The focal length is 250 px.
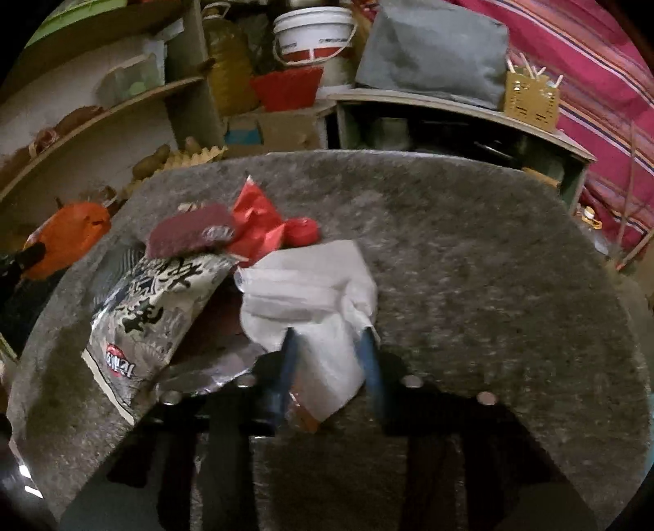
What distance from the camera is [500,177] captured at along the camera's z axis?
26.9 cm

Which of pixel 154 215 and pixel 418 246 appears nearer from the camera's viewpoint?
pixel 418 246

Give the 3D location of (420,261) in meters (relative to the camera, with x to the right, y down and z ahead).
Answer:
(0.070, -0.005, 0.183)

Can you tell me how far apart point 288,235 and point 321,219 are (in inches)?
1.81

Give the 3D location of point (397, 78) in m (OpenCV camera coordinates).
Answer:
(0.220, -0.606, 0.613)

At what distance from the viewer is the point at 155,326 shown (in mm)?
103

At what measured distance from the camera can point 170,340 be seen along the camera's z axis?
0.107m

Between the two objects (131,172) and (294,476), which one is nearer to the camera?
(294,476)

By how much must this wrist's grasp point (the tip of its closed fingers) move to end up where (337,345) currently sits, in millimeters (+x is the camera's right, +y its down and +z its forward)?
(4, 2, -7)

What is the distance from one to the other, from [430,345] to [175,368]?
0.469ft

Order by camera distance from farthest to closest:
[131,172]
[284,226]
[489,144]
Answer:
[131,172], [489,144], [284,226]

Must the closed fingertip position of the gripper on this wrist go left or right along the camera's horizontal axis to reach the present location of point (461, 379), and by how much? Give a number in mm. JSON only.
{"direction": "right", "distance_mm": 73}

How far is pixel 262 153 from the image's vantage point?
0.672 meters

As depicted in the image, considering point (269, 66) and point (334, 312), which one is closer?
point (334, 312)

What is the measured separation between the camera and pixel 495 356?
0.121 m

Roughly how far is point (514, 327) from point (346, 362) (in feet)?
0.380

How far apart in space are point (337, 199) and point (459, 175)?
16.7 centimetres

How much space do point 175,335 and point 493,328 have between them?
187 millimetres

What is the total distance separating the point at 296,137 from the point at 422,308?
0.587 metres

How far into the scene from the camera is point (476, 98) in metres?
0.483

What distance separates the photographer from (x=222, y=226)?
0.434ft

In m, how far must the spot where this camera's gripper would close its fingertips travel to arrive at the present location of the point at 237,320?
0.059

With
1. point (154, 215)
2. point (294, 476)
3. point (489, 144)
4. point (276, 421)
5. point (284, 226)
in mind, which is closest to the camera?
point (276, 421)

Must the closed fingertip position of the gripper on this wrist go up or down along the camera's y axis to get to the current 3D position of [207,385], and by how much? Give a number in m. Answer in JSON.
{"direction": "down", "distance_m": 0.024}

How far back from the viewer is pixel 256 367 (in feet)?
0.303

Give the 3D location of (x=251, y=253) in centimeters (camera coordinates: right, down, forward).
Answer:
(-5.3, -1.1, 16.9)

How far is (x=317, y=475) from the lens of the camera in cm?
9.0
